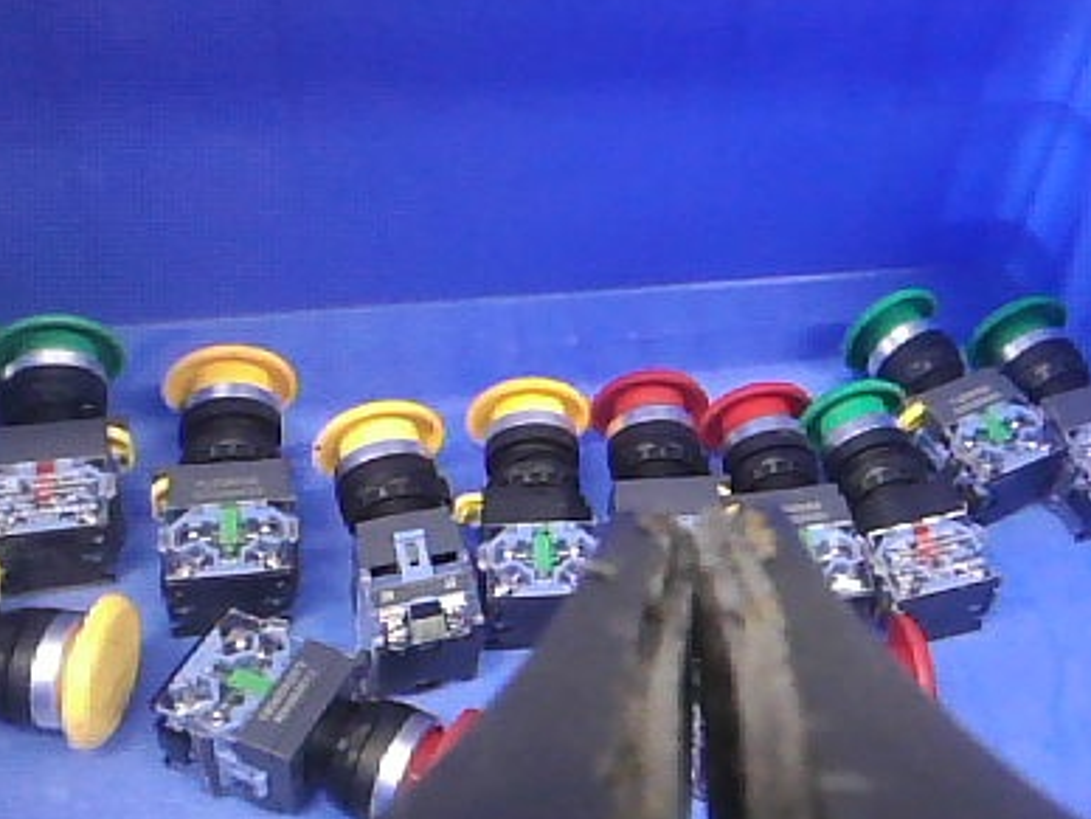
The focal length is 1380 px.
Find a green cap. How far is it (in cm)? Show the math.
Position in the image: (915, 305)
Edge pixels: (844, 356), (925, 290)
Span in pixels = √((925 − 844)² + (356 − 290)²) = 104 px
Physical span ≈ 3.5 cm
Distance from the camera = focal length × physical span ÷ span in pixels = 1380 × 3.5 ÷ 104 = 46.4 cm
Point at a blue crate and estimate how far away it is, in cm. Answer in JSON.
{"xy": [440, 130], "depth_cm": 44.5}
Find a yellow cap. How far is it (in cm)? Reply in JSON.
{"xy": [102, 659], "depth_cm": 34.6}
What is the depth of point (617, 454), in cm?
42.3
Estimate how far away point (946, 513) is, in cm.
41.2
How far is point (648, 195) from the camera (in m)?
0.482
